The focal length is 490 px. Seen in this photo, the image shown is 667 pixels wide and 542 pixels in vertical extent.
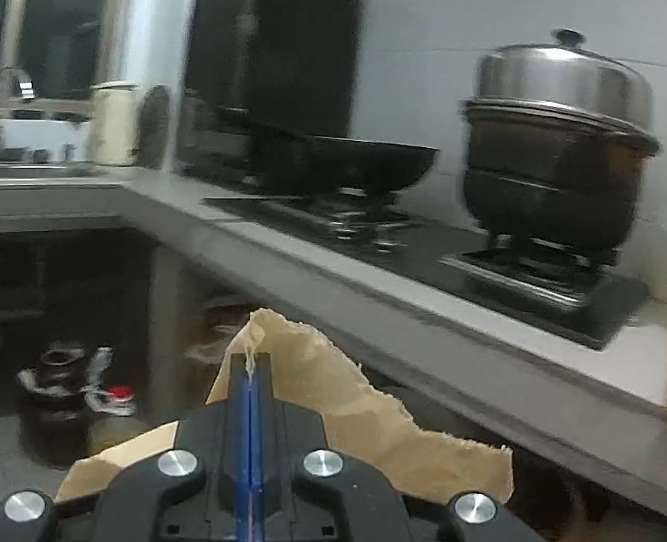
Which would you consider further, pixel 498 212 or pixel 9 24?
pixel 9 24

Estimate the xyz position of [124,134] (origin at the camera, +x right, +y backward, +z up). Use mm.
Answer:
(-664, -1421, 444)

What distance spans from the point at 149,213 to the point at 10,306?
2.146 feet

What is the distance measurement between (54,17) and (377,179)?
134.5cm

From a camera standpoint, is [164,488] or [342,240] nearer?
[164,488]

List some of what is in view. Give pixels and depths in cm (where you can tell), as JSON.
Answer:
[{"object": "steamer pot", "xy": [556, 141], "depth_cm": 52.9}, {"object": "torn brown paper bag", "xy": [368, 434]}, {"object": "grey counter", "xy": [407, 291], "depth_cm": 54.7}, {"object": "wok", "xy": [359, 162], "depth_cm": 84.5}]

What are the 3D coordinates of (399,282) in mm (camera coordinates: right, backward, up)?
(78, -570, -14)

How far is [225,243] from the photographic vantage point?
0.749 metres

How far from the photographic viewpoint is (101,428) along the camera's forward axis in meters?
1.006

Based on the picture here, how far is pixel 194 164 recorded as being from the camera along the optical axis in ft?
4.455

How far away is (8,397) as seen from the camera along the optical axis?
1.325 meters

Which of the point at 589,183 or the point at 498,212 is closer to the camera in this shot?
the point at 589,183

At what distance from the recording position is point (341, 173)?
2.903ft

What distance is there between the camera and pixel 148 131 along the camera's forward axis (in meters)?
1.482

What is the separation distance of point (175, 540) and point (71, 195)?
42.97 inches

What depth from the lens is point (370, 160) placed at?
83.9 centimetres

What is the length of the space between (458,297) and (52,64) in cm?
158.4

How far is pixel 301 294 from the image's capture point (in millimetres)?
634
